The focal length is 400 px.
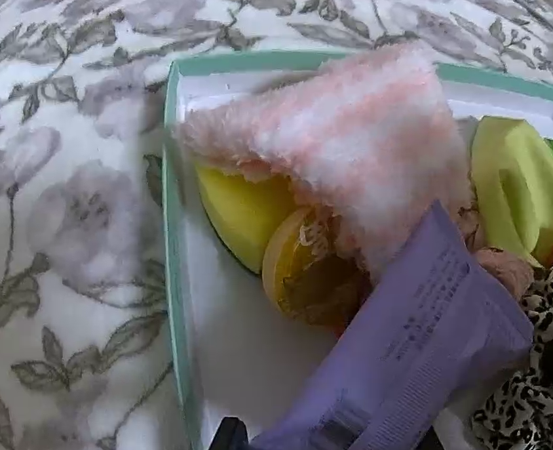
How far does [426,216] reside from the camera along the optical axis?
0.12m

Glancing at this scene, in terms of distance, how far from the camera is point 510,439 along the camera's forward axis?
130 millimetres

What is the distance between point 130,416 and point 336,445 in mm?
96

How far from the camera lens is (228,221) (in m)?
0.16

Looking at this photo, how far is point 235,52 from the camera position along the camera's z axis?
0.20 meters

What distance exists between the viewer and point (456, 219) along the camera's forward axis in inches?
5.94

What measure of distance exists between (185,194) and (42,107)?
0.426 feet

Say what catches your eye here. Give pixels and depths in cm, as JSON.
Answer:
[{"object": "yellow sponge", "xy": [239, 201], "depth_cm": 15.6}, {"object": "pink fluffy cloth", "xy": [343, 143], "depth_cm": 11.9}, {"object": "purple packet", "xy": [390, 379], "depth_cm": 9.6}, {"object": "green-rimmed tray", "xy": [177, 294], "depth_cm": 14.7}]

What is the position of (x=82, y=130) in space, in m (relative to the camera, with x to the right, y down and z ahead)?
(-0.112, -0.061, 0.213)

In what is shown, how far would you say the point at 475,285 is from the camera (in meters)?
0.11

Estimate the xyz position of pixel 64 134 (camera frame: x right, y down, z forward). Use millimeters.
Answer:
(-124, -60, 212)

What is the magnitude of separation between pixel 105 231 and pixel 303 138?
11.4 centimetres

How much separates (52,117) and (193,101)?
9.1 cm

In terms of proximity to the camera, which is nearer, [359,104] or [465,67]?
[359,104]

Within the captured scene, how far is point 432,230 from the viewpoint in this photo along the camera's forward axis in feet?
0.37

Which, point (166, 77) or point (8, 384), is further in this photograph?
point (166, 77)

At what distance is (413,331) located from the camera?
3.98 inches
